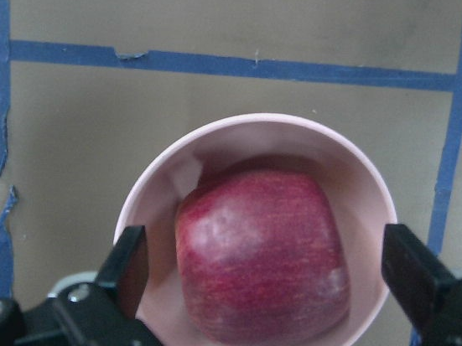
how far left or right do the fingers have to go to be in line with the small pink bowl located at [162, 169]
Left: 44 mm.
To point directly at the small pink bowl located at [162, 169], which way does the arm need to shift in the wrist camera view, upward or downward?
Up.
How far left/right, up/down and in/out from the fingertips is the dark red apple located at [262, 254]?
Left: 1 mm, down: 3 mm, back: 8 mm.
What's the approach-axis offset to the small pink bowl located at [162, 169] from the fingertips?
Roughly 17 mm.
